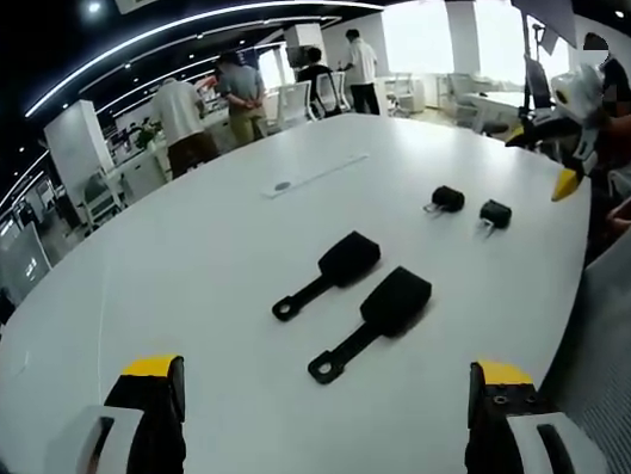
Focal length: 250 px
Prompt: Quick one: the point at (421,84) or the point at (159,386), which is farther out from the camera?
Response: the point at (421,84)

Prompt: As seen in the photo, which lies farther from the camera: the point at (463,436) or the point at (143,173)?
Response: the point at (143,173)

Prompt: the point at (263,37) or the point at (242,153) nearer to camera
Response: the point at (242,153)

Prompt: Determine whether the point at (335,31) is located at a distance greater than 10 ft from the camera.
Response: yes

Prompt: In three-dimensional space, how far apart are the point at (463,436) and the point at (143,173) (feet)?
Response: 10.9 ft

